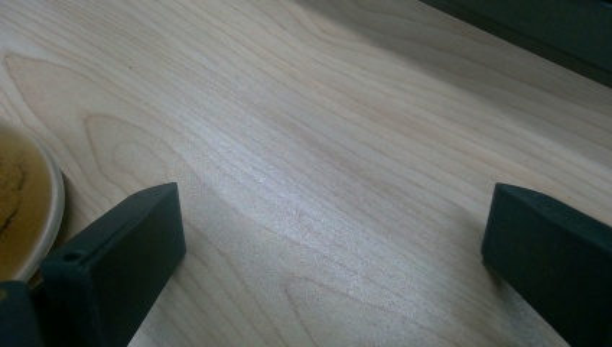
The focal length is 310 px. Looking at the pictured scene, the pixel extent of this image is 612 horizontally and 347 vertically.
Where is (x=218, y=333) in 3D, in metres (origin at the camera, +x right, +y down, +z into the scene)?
(-0.022, 0.040, 0.079)

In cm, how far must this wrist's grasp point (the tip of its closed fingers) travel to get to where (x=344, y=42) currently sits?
6.1

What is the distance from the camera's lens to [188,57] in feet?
0.405

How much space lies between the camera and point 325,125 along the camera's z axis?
10.8 cm

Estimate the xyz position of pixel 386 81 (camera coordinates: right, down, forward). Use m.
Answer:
(0.030, -0.034, 0.116)

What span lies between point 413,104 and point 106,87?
0.372 ft

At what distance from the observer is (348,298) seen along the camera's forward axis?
0.271 feet

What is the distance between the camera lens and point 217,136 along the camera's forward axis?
10.6cm

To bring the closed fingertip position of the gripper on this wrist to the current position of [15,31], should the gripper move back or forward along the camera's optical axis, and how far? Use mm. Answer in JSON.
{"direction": "forward", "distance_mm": 19}

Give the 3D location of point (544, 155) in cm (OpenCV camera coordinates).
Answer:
(7.8, -0.6, 10.1)

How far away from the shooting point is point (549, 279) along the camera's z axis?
0.208 feet

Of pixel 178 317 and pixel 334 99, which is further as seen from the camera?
pixel 334 99

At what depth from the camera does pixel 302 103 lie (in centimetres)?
11.2

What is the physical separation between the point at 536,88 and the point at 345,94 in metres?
0.070

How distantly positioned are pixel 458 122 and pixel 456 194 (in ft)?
0.091

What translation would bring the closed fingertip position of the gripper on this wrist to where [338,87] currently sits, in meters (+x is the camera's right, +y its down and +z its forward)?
(0.003, -0.038, 0.003)

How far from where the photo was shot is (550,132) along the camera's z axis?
0.105 m

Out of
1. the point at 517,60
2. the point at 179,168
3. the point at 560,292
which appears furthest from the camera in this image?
the point at 517,60

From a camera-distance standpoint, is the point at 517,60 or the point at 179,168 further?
the point at 517,60

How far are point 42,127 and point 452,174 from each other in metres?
0.139

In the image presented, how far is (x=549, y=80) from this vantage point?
116 mm

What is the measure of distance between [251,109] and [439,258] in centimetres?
7.7

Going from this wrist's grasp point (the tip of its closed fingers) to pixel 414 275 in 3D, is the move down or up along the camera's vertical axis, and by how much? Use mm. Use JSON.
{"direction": "down", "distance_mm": 21}

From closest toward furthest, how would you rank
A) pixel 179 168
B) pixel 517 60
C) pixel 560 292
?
pixel 560 292, pixel 179 168, pixel 517 60

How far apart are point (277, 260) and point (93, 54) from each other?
0.369 ft

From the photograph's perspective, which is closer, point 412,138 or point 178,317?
point 178,317

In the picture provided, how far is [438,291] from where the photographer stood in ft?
0.272
